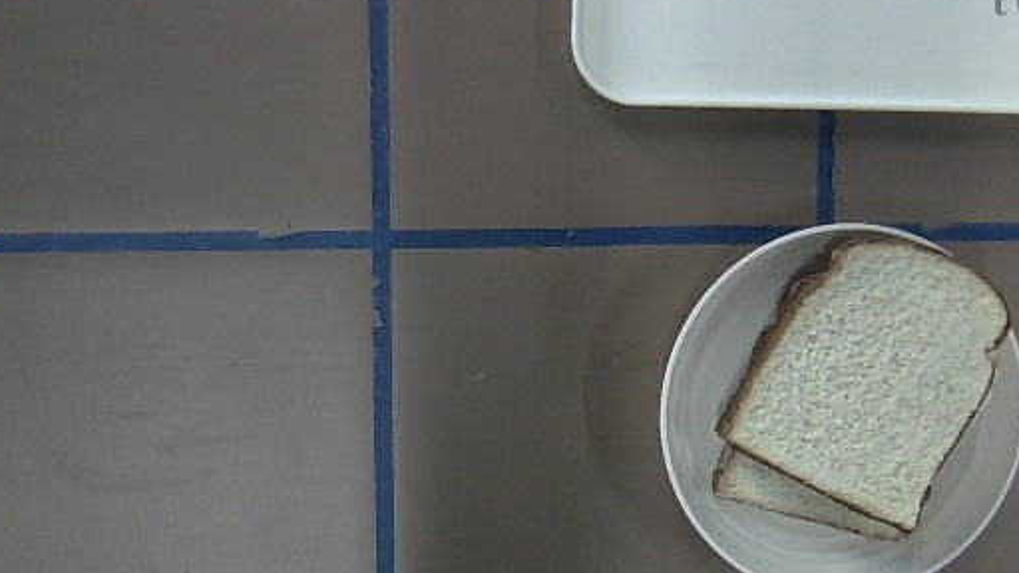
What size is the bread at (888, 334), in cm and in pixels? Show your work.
Physical size ≈ 13.3 cm
Endpoints: (812, 487), (931, 249)
Apparent size = sqrt((931 - 812)^2 + (487 - 249)^2) = 266 px
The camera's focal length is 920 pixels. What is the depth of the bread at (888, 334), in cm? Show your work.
Depth = focal length * physical size / apparent size = 920 * 13.3 / 266 = 46.0 cm
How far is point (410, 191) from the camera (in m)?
0.48
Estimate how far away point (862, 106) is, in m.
0.48
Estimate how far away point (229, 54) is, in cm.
47.3
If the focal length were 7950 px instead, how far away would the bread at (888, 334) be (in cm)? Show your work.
Depth = focal length * physical size / apparent size = 7950 * 13.3 / 266 = 397.5 cm
